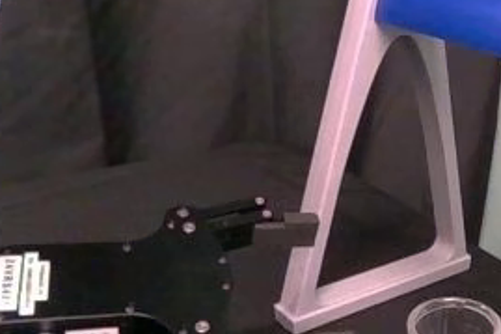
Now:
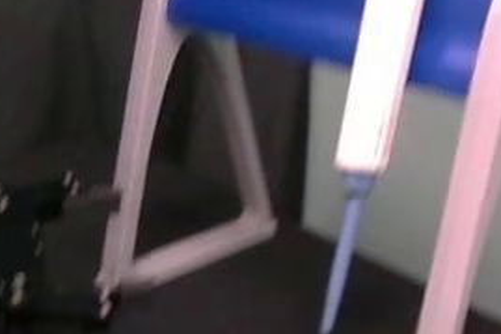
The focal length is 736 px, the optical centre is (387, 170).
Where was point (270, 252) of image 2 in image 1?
[465, 291]
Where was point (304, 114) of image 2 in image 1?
[490, 130]
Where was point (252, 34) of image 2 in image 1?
[482, 39]
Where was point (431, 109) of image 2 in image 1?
out of view
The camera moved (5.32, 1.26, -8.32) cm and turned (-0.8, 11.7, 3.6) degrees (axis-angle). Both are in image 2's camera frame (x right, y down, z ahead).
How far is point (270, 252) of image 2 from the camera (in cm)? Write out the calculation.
Match in image 1: (465, 291)
Lens distortion: small
With the camera's turn undone = (465, 291) rotated by (0.8, -11.7, -3.6) degrees = (321, 280)
Parallax in x = 321 - 270 = 51 px
Pixels from centre = 321 - 387 = -66 px
Depth = (focal length * move right - pixels from centre * move ahead) / parallax = (736 * 5.32 - (-66) * (-8.32)) / 51 = (3915.52 - 549.12) / 51 = 3366.4 / 51 = 66.0 cm
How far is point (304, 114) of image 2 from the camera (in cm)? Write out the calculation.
Match in image 1: (490, 130)
Lens distortion: small
With the camera's turn undone = (490, 130) rotated by (0.8, -11.7, -3.6) degrees = (336, 118)
Parallax in x = 336 - 304 = 32 px
Pixels from centre = 336 - 387 = -51 px
Depth = (focal length * move right - pixels from centre * move ahead) / parallax = (736 * 5.32 - (-51) * (-8.32)) / 32 = (3915.52 - 424.32) / 32 = 3491.2 / 32 = 109.1 cm
